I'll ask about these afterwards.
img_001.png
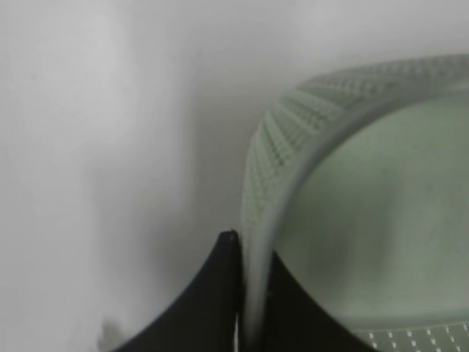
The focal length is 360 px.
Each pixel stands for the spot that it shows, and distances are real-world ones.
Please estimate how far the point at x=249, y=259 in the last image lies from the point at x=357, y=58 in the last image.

Roughly 0.129 m in a straight line.

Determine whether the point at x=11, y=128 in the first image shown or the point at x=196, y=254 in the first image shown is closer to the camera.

The point at x=11, y=128 in the first image shown is nearer the lens.

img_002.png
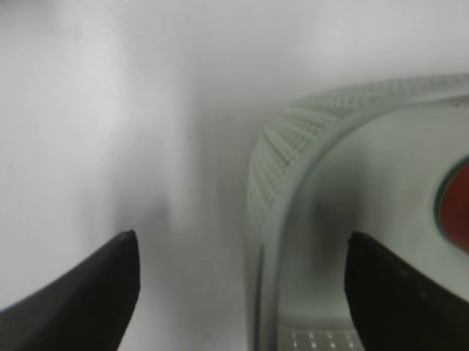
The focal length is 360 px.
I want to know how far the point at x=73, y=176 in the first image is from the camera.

0.183 m or so.

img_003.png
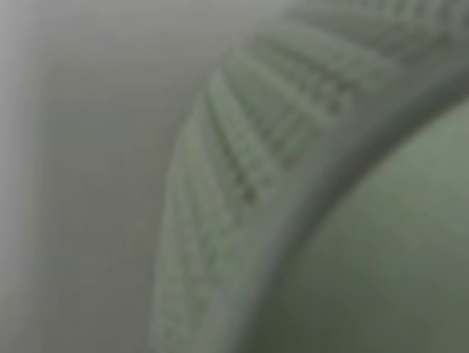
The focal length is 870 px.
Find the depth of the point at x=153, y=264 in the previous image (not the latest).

0.179 m, roughly.

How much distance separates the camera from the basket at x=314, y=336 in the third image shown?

It's about 0.161 m away.

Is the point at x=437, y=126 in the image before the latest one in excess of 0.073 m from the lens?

yes

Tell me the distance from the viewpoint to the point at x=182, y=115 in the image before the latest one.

Close to 0.162 m.

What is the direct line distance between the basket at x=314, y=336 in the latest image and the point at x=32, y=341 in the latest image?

That's roughly 0.069 m.

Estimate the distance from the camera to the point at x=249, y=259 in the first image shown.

It's roughly 0.099 m from the lens.

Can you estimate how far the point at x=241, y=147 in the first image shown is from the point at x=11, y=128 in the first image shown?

It's about 0.111 m.

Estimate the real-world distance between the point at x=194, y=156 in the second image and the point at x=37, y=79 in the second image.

Around 0.072 m, point to point.

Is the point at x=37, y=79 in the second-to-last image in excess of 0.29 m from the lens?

no

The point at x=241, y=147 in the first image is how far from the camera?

Maybe 0.189 m.

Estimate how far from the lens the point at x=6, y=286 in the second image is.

Approximately 0.174 m.

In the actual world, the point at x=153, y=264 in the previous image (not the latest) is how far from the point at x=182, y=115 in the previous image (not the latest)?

0.076 m or so.

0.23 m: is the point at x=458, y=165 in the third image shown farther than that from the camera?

no

